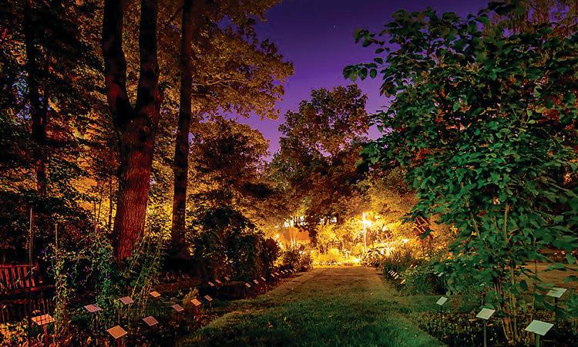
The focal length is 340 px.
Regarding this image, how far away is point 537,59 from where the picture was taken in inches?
110

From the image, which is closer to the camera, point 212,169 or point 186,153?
point 186,153

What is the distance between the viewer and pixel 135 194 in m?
6.87

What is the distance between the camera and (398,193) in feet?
50.6

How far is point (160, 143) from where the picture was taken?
12.1 meters

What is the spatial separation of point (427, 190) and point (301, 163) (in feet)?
86.2

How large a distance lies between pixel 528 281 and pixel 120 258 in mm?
10259

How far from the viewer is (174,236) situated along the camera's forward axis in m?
9.70

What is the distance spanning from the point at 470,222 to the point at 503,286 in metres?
0.58

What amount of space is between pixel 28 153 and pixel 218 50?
9.14m

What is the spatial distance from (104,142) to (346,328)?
29.0 feet

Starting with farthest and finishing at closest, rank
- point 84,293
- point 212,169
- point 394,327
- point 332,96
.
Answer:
1. point 332,96
2. point 212,169
3. point 84,293
4. point 394,327

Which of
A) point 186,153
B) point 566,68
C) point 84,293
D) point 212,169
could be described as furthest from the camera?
point 212,169

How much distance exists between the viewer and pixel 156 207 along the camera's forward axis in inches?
461

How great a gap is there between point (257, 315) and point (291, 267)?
32.8 feet

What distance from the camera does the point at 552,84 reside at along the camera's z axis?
2762mm

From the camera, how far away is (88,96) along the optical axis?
9.48m

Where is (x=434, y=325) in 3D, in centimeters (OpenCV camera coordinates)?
(206, 215, 485)

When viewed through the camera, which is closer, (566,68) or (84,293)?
(566,68)

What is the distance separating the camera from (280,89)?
16.4 metres

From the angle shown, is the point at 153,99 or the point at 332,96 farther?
the point at 332,96

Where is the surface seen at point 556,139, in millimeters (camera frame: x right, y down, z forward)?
(2147, -269, 2736)

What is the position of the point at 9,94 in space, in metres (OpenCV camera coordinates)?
(-5.35, -1.51, 6.54)
